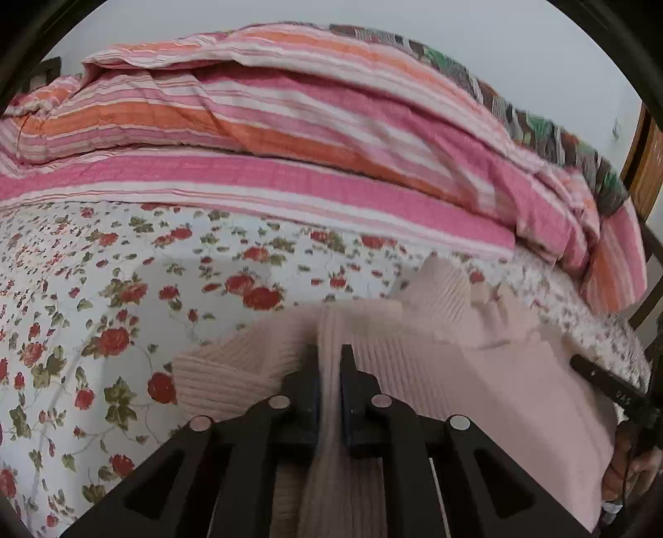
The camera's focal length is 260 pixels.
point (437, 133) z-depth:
252mm.
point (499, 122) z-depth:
316mm.
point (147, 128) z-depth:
216mm.
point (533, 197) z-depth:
294mm.
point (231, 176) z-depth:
247mm.
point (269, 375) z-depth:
104mm.
